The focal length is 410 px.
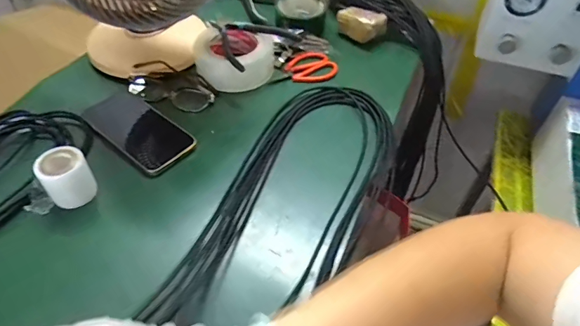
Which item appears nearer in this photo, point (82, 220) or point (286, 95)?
point (82, 220)

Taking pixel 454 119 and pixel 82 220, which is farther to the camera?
pixel 454 119

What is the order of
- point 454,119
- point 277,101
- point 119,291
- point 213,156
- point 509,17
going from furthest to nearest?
1. point 454,119
2. point 509,17
3. point 277,101
4. point 213,156
5. point 119,291

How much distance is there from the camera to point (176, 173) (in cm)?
51.9

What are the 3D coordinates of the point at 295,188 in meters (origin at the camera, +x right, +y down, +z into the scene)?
(0.006, 0.031, 0.488)

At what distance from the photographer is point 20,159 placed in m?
0.514

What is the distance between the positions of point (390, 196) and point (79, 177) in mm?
426

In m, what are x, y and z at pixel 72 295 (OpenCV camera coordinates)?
(-0.249, 0.152, 0.464)

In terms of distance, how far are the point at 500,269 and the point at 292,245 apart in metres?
0.205

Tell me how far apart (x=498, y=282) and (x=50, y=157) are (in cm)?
44.9

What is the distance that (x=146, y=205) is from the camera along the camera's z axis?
1.654 ft

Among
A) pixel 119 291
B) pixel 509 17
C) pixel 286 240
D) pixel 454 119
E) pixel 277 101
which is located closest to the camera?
pixel 286 240

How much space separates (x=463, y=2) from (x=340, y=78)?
42.3cm

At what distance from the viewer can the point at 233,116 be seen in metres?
0.580

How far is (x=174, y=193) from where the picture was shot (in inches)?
20.33

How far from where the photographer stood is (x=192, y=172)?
527mm

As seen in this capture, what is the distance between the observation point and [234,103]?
1.980 ft

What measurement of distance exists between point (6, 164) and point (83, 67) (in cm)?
21.9

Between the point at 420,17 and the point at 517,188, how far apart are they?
1.185ft

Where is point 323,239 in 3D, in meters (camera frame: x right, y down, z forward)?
(0.036, 0.083, 0.441)

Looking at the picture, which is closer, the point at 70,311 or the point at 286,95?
the point at 70,311

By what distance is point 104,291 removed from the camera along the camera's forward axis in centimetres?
47.8

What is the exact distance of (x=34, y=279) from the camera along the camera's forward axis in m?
0.449
